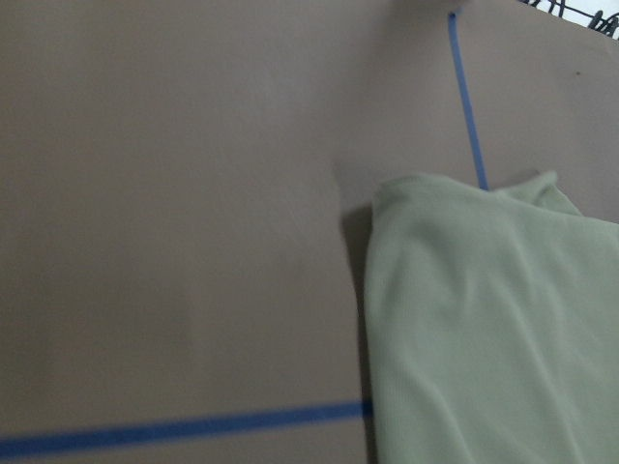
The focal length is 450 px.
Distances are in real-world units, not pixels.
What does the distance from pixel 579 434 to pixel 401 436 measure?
0.165m

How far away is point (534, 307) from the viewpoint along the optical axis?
1.164 feet

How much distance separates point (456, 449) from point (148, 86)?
291 millimetres

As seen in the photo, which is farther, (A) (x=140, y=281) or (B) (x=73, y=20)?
(B) (x=73, y=20)

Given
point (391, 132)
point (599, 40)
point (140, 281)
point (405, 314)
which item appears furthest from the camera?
point (599, 40)

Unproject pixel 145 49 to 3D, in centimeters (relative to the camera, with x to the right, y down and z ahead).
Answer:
(-10.0, -11.3, 27.4)

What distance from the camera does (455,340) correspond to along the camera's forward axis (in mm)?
310

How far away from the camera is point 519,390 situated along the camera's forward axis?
32.2 cm

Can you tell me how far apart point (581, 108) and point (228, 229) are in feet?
1.399

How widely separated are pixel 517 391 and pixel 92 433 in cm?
27.4

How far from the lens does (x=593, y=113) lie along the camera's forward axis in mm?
491

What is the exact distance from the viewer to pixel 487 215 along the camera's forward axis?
1.201 ft

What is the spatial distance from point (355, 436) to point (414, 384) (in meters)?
0.053

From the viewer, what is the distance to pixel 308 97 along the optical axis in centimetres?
32.0

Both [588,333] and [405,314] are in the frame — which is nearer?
[405,314]

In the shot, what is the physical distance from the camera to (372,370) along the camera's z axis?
275 mm

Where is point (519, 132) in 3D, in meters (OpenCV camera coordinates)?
(0.195, -0.095, 0.419)

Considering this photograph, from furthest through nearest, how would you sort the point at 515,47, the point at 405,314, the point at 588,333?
the point at 515,47, the point at 588,333, the point at 405,314

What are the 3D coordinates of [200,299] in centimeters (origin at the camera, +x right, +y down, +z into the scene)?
(-5.9, 3.5, 24.2)

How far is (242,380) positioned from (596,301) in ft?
1.071

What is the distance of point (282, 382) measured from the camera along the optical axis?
0.812ft

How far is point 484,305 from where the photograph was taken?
13.02 inches

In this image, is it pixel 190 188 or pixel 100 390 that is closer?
pixel 100 390
